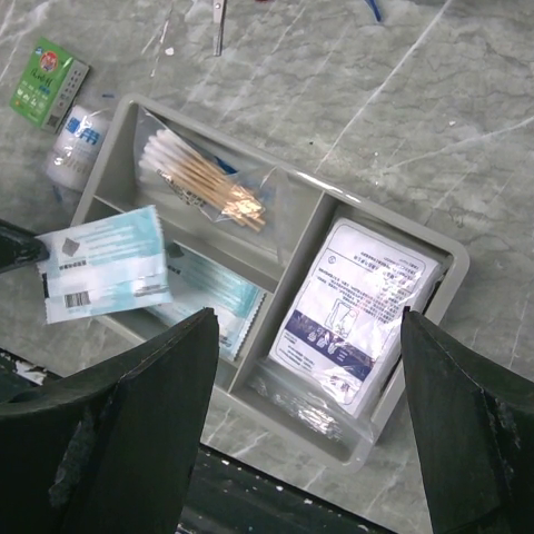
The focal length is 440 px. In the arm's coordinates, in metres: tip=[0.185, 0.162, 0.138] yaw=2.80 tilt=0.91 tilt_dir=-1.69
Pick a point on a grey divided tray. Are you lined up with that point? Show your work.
Grey divided tray: pixel (111, 194)
Going straight down, the gripper lands at: (363, 298)
Offset right in the picture ≈ -0.172 m
Offset up in the picture ≈ 0.067 m
Picture right, in the arm's axes = (cos(yaw), sin(yaw)) = (cos(2.80), sin(2.80)) = (-0.942, 0.335)
Picture up, in the arm's axes = (-sin(yaw), cos(yaw)) = (-0.335, -0.942)
Move = offset right · picture right + offset up · picture up = -0.172 · (-0.942, 0.335) + 0.067 · (-0.335, -0.942) = (0.140, -0.121) m
New position = tip + move = (0.185, 0.162) + (0.140, -0.121) = (0.325, 0.041) m
Distance to move = √(0.140² + (-0.121)²) = 0.185 m
Lined up (within 0.02 m)? 0.185 ≥ 0.02, so no
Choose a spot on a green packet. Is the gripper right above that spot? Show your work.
Green packet: pixel (52, 77)
Going straight down, the gripper lands at: (363, 298)
Offset right in the picture ≈ -0.227 m
Offset up in the picture ≈ 0.154 m
Picture right, in the arm's axes = (cos(yaw), sin(yaw)) = (cos(2.80), sin(2.80)) = (-0.942, 0.335)
Picture up, in the arm's axes = (-sin(yaw), cos(yaw)) = (-0.335, -0.942)
Move = offset right · picture right + offset up · picture up = -0.227 · (-0.942, 0.335) + 0.154 · (-0.335, -0.942) = (0.162, -0.221) m
New position = tip + move = (0.185, 0.162) + (0.162, -0.221) = (0.347, -0.059) m
Distance to move = √(0.162² + (-0.221)²) = 0.274 m
Lined up (within 0.02 m)? 0.274 ≥ 0.02, so no
